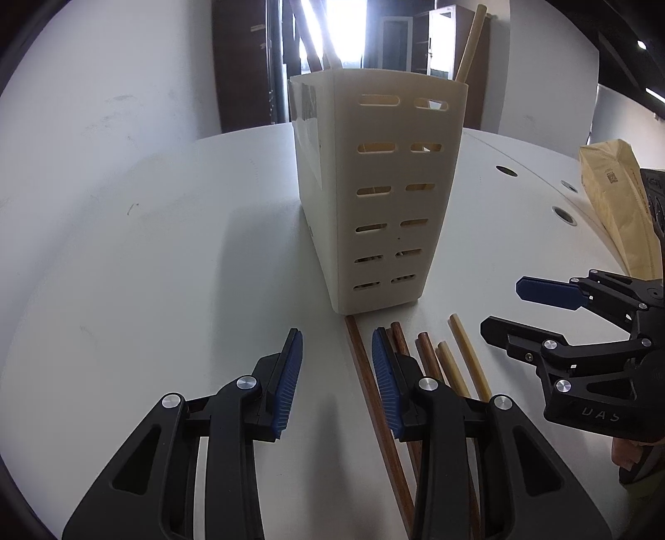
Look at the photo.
### Looking at this photo, what's the depth of point (460,118)?
around 9.7cm

### Estimate how far from the lens point (378,302) is.
around 18.2cm

### What is the distance between point (450,151) and point (387,258), measured point to point?
around 7.4cm

